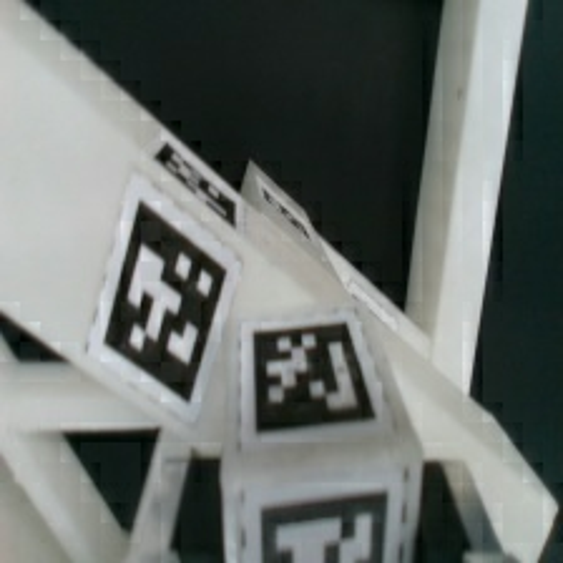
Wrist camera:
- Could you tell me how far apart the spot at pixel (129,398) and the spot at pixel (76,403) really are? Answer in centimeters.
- 1.8cm
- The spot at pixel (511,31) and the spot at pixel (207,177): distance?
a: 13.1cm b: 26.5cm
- a: 13.1cm
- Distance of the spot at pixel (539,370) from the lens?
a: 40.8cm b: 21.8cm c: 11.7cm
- b: 21.8cm
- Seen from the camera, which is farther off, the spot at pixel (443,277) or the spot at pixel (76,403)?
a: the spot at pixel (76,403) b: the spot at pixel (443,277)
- b: the spot at pixel (443,277)
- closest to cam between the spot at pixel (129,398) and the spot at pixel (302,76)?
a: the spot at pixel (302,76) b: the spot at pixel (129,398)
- b: the spot at pixel (129,398)
